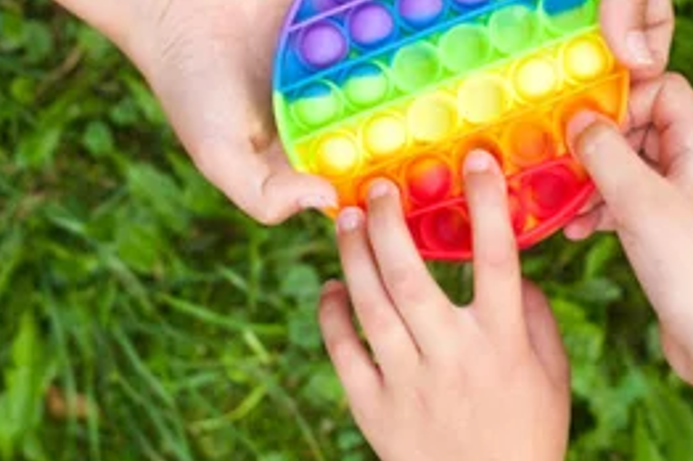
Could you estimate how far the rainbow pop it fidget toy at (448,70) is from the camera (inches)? ~29.9 in
